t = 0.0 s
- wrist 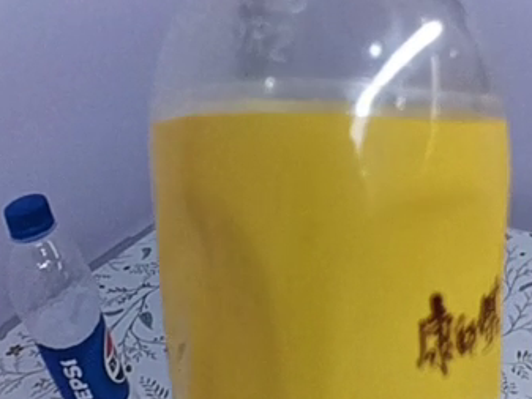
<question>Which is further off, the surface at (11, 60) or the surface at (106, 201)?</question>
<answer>surface at (106, 201)</answer>
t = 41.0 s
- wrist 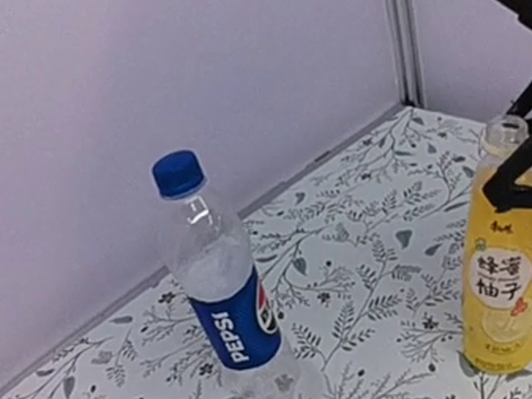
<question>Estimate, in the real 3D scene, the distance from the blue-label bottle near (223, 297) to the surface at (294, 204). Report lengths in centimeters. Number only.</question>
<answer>34.3</answer>
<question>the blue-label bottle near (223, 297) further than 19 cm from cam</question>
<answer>Yep.</answer>
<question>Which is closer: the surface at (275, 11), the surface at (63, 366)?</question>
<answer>surface at (63, 366)</answer>
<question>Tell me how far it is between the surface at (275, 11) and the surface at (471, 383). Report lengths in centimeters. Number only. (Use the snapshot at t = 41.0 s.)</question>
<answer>50.6</answer>
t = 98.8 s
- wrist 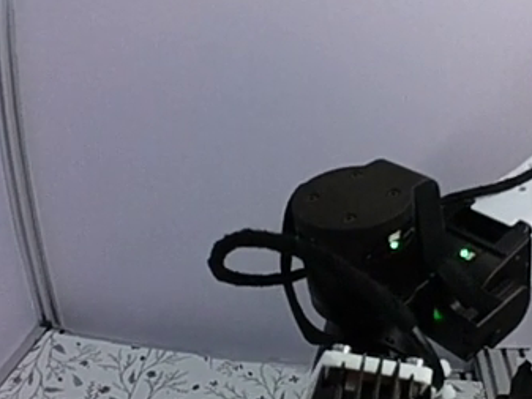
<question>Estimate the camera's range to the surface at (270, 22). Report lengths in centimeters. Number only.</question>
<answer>66.1</answer>
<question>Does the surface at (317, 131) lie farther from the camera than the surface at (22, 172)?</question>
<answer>Nope.</answer>
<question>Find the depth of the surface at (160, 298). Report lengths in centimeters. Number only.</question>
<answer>85.3</answer>
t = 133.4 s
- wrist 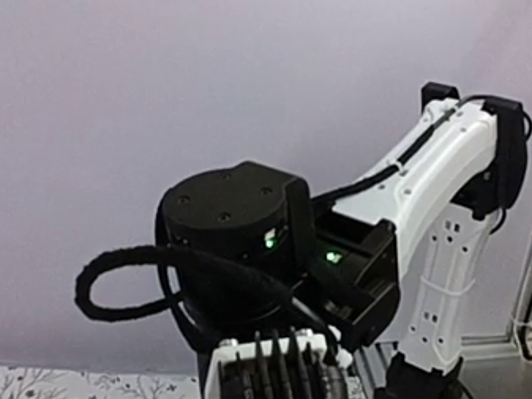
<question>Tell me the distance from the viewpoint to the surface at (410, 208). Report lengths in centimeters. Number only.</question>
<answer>35.1</answer>
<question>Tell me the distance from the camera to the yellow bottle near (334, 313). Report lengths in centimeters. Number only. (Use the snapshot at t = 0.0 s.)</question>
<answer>4.3</answer>
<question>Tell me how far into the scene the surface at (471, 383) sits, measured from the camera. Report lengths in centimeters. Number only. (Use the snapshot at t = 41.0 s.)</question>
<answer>40.2</answer>
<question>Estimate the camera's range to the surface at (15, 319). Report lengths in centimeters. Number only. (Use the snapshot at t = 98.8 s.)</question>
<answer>82.5</answer>
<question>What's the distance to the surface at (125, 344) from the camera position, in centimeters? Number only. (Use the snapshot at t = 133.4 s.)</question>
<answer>81.4</answer>
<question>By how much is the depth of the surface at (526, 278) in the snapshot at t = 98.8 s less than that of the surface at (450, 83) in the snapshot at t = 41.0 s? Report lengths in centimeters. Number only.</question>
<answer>53.7</answer>
